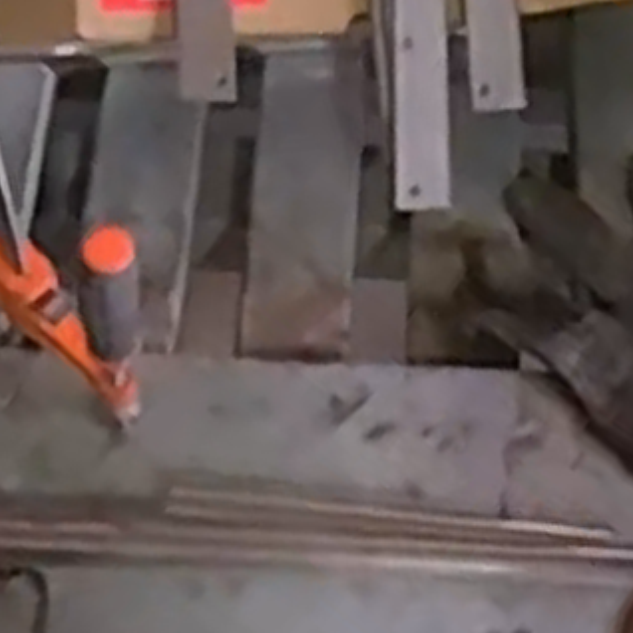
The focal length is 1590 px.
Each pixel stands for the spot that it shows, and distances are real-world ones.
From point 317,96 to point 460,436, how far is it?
0.632ft

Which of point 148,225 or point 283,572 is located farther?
point 148,225

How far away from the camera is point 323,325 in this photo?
0.71 m

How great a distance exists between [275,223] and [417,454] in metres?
0.14

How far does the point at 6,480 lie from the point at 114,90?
20.4 cm

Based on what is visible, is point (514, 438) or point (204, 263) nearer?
point (514, 438)

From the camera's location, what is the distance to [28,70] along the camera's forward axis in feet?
2.46

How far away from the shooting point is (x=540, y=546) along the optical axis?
634 millimetres

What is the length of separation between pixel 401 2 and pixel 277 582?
0.853 ft

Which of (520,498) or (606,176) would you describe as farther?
(606,176)

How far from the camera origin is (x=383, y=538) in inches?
24.87

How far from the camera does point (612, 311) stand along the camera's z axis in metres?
0.68

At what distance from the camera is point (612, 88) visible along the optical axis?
2.492ft

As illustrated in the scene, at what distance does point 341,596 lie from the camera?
2.035 ft

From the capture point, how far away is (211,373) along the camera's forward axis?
67.9cm

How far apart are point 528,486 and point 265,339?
0.429 feet

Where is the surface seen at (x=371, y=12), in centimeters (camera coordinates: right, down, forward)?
(2.5, -13.7, 71.0)

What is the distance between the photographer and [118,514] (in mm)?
643

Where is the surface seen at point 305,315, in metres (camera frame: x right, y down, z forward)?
(-0.005, -0.001, 0.712)

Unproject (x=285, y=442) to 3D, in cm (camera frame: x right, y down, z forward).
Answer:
(-1.3, 5.3, 67.2)

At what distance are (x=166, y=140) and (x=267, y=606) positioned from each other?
23.3 cm
